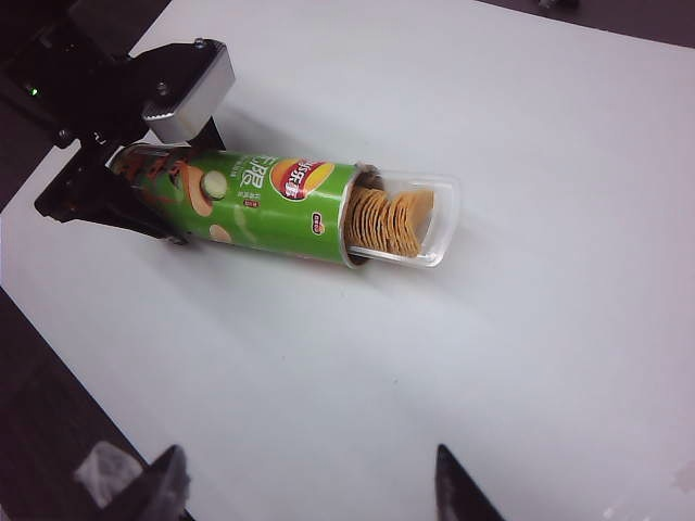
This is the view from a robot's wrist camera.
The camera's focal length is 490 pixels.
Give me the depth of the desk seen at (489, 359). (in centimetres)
30.6 centimeters

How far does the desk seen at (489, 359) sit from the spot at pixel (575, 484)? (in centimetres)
7.9 centimeters

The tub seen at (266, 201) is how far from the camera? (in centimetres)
30.6 centimeters

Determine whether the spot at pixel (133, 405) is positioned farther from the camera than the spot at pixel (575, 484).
Yes

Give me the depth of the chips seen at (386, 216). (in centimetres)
28.6 centimeters

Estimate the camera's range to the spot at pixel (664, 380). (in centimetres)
27.5 centimeters

